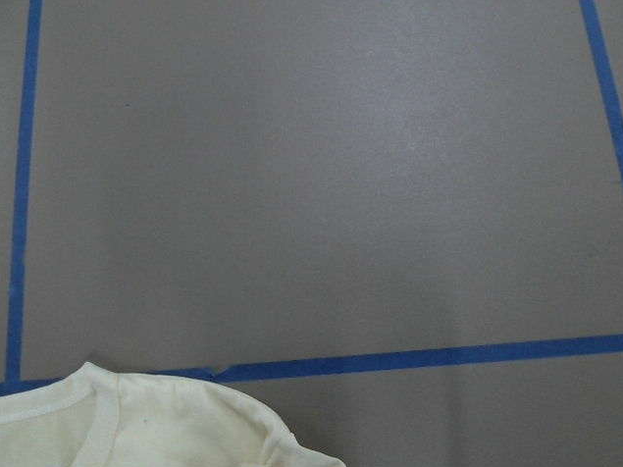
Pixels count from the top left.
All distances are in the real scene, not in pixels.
### Measure pixel x=172, y=228 to pixel x=271, y=288, straight line.
I'd say 78 mm.

### i need the depth for pixel x=54, y=342
I'd estimate 287 mm.

### Work out how far pixel x=221, y=133 is from the camera's viewpoint.
About 310 mm.

### Camera-to-pixel x=271, y=288 range?
285 mm.

### Report the point-to-point distance between pixel x=221, y=133 and pixel x=177, y=318.
Estimated: 126 mm.

### Can you measure pixel x=66, y=405 to pixel x=365, y=167?
Straight line: 238 mm.

